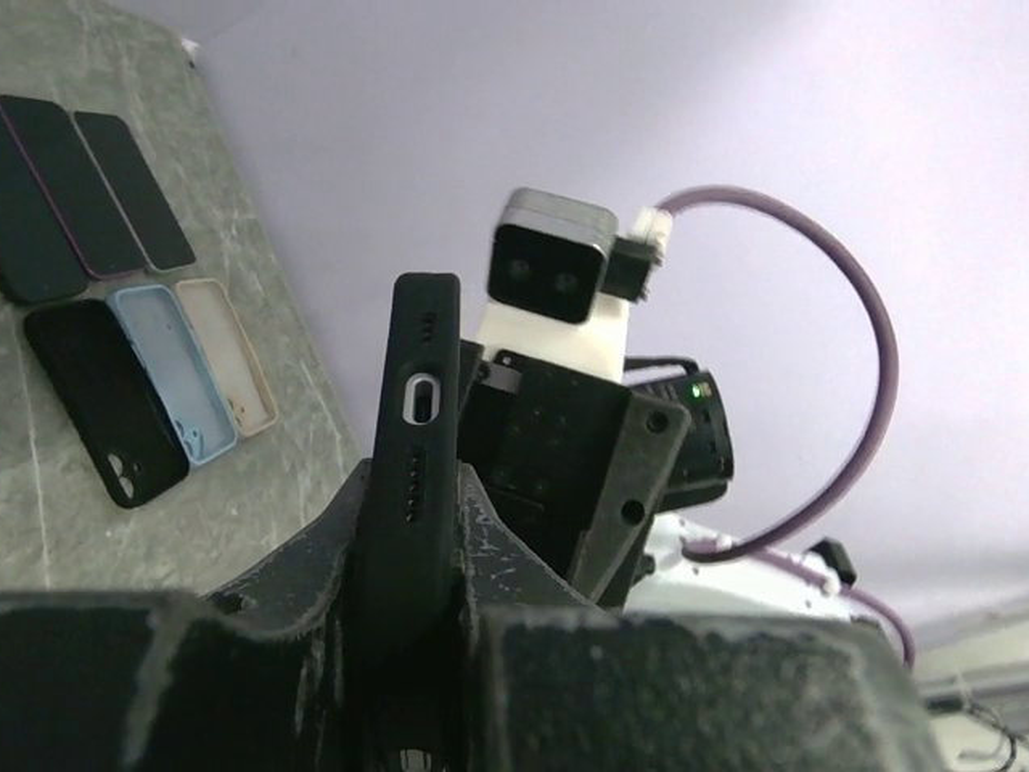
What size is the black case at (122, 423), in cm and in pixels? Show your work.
Physical span ~ 15.0 cm
Edges: (60, 306), (159, 492)
Span in the image = sqrt((159 - 60)**2 + (492 - 306)**2) = 211 px
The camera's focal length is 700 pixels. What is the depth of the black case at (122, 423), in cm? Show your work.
Distance = focal length * physical span / span in the image = 700 * 15.0 / 211 = 49.8 cm
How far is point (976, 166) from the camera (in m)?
0.702
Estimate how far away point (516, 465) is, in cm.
25.7
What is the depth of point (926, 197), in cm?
71.7
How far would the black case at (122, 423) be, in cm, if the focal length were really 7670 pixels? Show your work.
Distance = focal length * physical span / span in the image = 7670 * 15.0 / 211 = 545.3 cm
